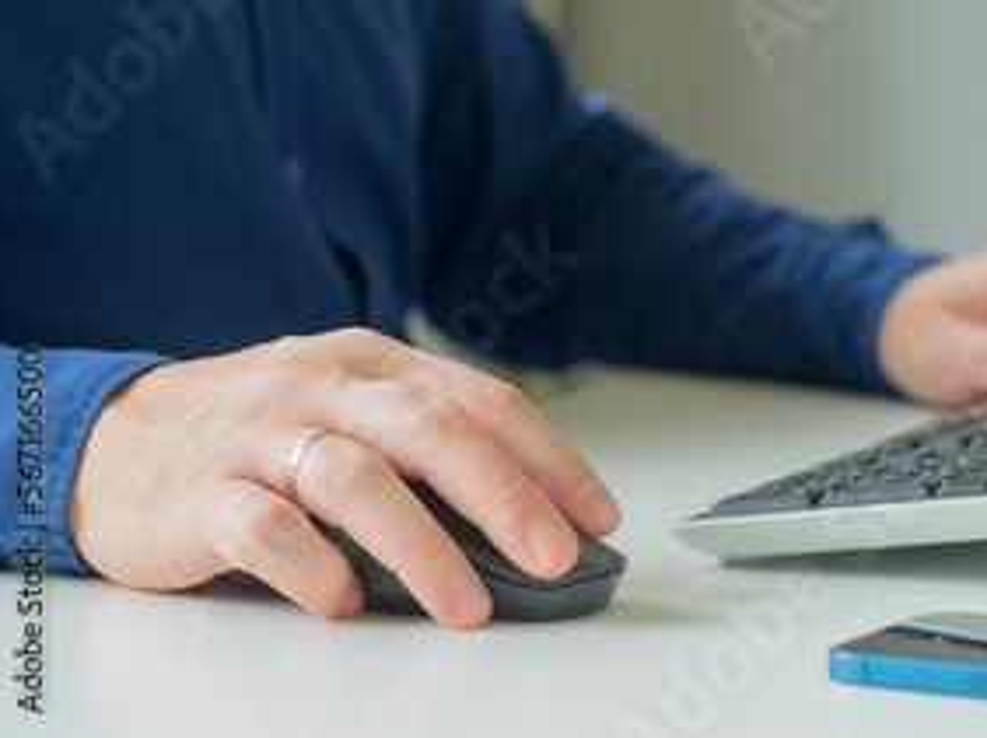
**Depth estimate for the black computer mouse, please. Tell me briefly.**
Estimated at 81.8 cm.

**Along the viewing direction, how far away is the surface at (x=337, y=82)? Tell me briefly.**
Somewhere near 127.2 cm.

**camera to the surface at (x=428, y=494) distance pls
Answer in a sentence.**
It's about 82.7 cm away.

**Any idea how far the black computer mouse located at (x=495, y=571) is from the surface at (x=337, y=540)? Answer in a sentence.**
I'd say 4.3 cm.

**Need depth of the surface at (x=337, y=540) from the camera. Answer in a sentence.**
It's about 82.2 cm away.

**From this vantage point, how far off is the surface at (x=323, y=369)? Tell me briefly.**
84.6 cm.

